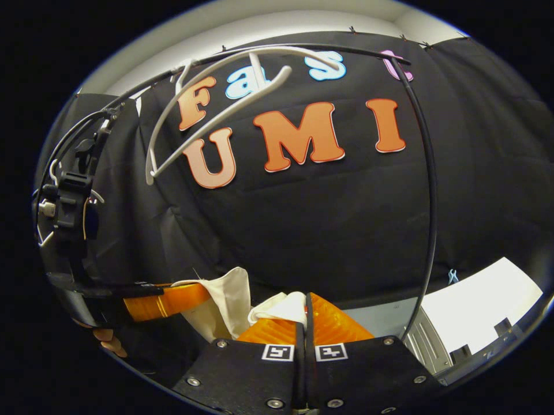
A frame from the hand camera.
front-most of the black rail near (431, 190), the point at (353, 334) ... the point at (353, 334)
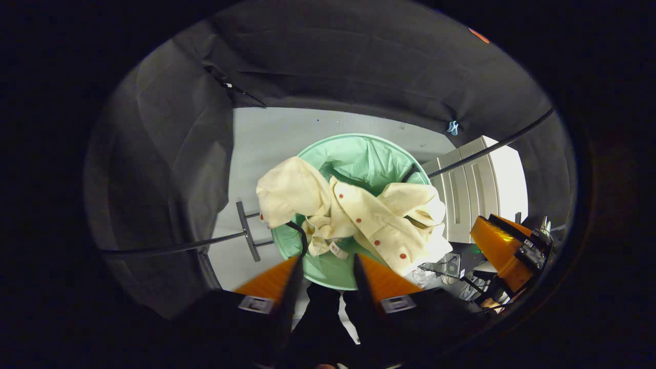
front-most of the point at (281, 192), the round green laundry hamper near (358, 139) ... the point at (281, 192)
